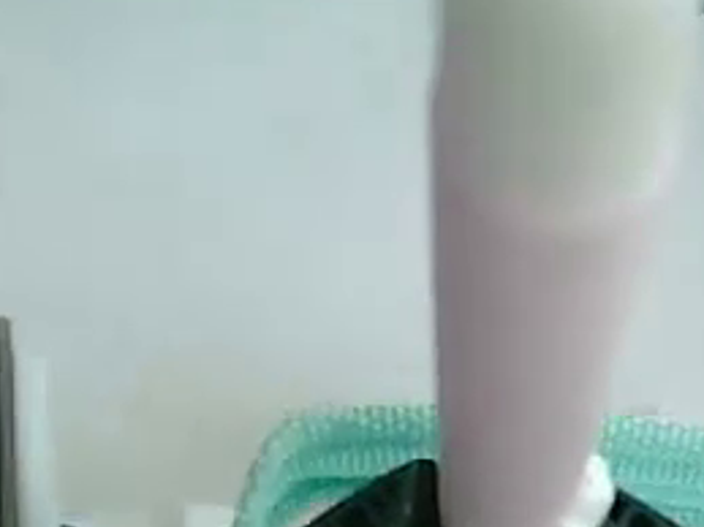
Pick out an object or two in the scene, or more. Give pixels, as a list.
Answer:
- pen (539, 196)

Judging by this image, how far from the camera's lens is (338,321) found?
0.424m

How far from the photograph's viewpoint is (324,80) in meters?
0.518

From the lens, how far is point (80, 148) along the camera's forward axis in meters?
0.483

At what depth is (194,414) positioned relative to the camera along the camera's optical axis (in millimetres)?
398

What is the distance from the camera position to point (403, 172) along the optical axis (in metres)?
0.481

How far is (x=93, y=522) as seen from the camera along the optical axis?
14.54 inches

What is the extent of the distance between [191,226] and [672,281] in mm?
175

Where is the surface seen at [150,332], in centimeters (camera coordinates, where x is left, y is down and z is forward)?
(6.5, 2.3, 42.1)

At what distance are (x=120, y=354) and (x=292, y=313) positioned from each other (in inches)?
2.23

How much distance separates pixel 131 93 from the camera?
506 millimetres

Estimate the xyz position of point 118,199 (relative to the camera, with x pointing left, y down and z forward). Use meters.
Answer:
(0.083, -0.023, 0.464)

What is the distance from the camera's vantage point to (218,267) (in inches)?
17.43
